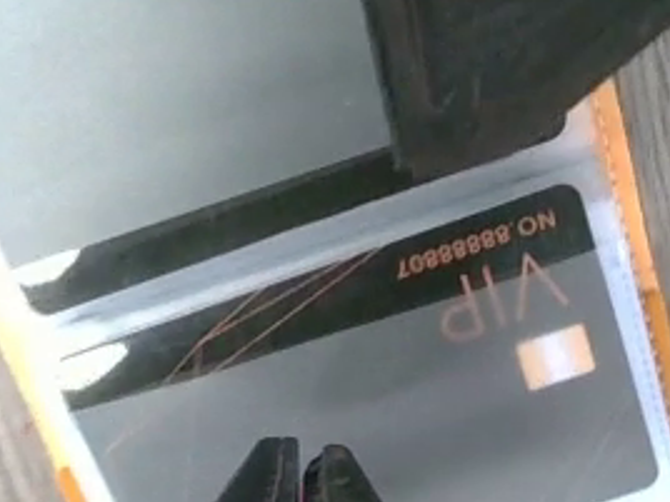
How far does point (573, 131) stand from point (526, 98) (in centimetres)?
5.5

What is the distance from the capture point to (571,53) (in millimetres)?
103

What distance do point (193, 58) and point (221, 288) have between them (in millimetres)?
34

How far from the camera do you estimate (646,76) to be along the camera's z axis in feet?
0.551

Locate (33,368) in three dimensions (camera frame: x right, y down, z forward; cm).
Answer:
(-4.7, 1.8, 16.6)

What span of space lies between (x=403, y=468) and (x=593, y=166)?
0.182 feet

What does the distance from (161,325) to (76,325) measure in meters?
0.013

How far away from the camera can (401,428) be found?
0.557 feet

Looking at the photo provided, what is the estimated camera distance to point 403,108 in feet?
0.353

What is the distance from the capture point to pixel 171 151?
0.157m

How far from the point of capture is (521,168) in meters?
0.161

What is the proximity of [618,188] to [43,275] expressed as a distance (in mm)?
89

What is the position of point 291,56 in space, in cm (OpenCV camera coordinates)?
(-0.6, -2.7, 15.4)

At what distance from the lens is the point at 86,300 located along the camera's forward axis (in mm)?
162

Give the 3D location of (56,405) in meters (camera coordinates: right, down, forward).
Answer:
(-0.044, 0.024, 0.167)

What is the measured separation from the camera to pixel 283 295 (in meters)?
0.163

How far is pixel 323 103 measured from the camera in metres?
0.156

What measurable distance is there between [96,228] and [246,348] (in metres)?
0.029
